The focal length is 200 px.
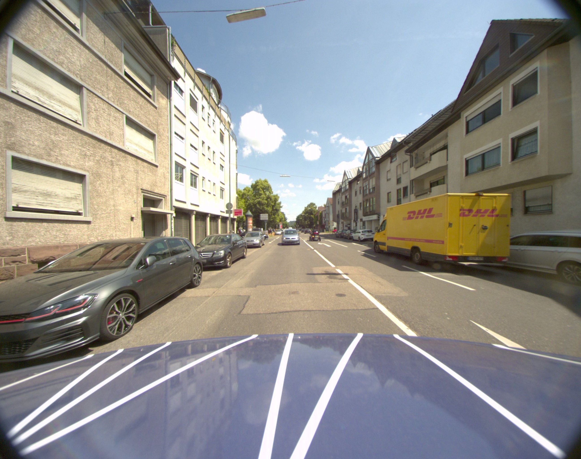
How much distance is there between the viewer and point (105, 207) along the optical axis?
760 cm

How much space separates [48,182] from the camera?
600cm

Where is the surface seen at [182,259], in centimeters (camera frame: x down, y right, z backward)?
(69, -272, -510)

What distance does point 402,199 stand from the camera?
2319 cm

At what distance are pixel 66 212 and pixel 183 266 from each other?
4.91 meters

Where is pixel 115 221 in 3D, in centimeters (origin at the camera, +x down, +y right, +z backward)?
(-41, -694, -803)

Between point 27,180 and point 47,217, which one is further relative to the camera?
point 47,217

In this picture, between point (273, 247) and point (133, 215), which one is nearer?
point (133, 215)

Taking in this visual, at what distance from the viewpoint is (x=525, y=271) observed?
692 cm

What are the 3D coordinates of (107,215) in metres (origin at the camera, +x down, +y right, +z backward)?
(-0.62, -6.96, -7.70)

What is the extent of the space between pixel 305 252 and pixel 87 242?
10693 millimetres

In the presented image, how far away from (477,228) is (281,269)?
6911 millimetres

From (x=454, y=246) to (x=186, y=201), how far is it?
46.1 ft

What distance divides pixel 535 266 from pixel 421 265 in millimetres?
3114

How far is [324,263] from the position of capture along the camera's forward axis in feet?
30.9

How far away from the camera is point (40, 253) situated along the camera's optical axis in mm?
5678

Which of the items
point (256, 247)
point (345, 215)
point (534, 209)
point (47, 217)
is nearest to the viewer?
point (47, 217)

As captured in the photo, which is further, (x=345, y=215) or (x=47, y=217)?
(x=345, y=215)

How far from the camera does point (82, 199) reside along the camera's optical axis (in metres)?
6.83

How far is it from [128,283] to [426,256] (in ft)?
29.5

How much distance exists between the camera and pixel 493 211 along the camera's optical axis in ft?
21.8

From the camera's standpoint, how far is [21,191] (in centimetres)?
540

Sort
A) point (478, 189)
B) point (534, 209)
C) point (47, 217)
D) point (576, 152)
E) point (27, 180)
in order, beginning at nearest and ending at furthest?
1. point (27, 180)
2. point (47, 217)
3. point (576, 152)
4. point (534, 209)
5. point (478, 189)
